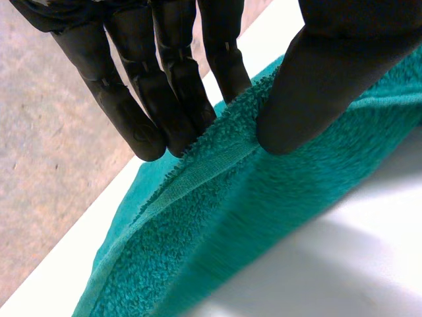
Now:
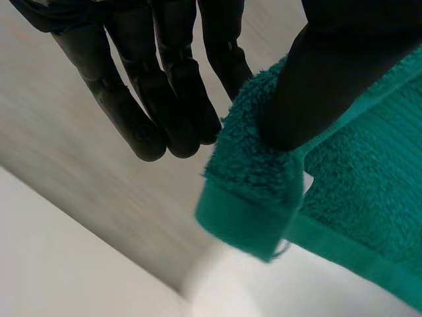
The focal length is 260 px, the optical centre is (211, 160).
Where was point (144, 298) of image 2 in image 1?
out of view
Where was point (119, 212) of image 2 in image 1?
out of view
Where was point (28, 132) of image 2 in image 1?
out of view
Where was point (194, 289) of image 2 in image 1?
out of view
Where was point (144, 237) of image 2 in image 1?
out of view
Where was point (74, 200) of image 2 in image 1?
out of view
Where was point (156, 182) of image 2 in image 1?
out of view
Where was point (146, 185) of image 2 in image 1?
out of view
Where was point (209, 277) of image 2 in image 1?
out of view
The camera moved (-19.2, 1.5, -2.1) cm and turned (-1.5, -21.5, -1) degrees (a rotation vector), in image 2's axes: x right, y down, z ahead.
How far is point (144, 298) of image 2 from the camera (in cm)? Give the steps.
Match in image 1: out of view, so can't triangulate
Depth by eye ≈ 49.4 cm
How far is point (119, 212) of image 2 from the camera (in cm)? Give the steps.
Match in image 1: out of view, so can't triangulate
Depth by eye ≈ 56.2 cm
